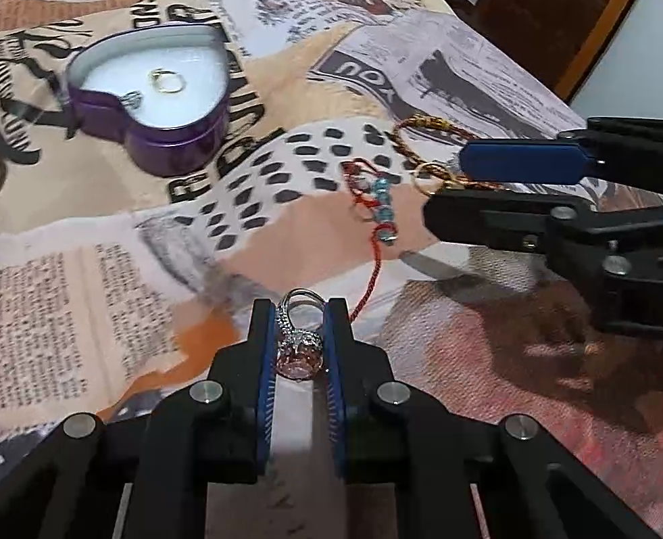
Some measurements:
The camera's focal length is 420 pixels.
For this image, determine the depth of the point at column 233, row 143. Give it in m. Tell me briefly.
It's about 0.218 meters away.
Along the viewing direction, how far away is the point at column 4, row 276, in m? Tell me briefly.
Approximately 0.142 meters.
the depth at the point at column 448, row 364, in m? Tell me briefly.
Estimated at 0.131 meters.
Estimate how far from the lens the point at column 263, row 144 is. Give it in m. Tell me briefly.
Somewhere near 0.199 meters.
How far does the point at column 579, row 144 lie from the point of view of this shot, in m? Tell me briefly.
The point at column 579, row 144 sits about 0.145 meters away.
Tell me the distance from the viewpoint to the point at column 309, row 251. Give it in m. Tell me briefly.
The point at column 309, row 251 sits about 0.157 meters away.
